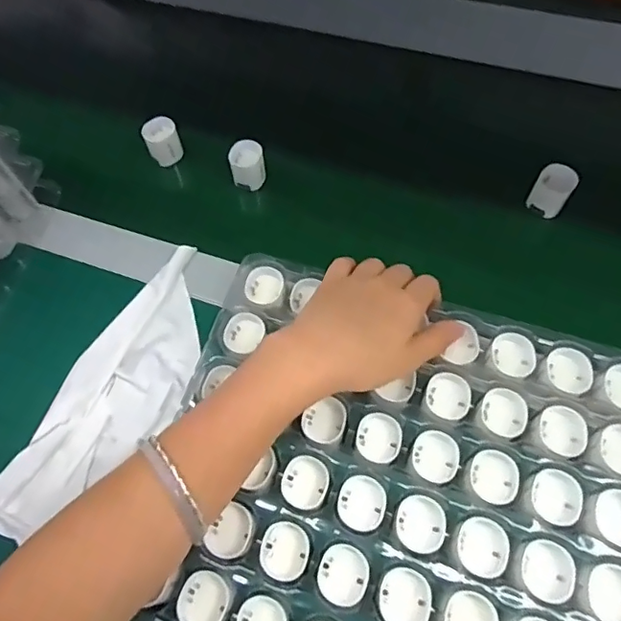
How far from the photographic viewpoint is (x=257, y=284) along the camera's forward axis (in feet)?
1.347

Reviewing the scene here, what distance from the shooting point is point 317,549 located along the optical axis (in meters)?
0.335

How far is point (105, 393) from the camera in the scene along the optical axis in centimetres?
39.9

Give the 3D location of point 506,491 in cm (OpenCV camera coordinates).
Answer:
(11.8, 10.9, 34.7)

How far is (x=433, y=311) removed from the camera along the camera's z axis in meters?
0.380

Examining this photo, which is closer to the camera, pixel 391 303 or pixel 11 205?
pixel 391 303

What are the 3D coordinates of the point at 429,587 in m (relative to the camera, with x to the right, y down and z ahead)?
(0.066, 0.155, 0.323)

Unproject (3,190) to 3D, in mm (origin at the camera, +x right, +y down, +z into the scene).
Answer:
(-259, -102, 432)

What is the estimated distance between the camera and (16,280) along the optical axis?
448 mm

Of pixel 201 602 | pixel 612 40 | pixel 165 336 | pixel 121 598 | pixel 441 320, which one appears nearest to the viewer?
pixel 121 598

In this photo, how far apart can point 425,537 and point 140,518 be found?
168mm

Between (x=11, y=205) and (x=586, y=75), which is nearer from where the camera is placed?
(x=11, y=205)

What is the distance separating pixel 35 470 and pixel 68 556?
0.115m

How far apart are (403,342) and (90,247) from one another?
33.5cm

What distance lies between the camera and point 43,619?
0.282 m

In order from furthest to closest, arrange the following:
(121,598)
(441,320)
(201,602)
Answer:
(441,320) → (201,602) → (121,598)

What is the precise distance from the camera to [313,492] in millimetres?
356

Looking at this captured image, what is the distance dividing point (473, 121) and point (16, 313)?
0.532 meters

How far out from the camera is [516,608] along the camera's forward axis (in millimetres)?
316

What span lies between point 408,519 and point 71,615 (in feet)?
0.644

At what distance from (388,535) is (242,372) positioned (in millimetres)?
133

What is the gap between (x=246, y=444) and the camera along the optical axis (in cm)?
30.5

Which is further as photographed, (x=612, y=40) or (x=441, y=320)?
(x=612, y=40)
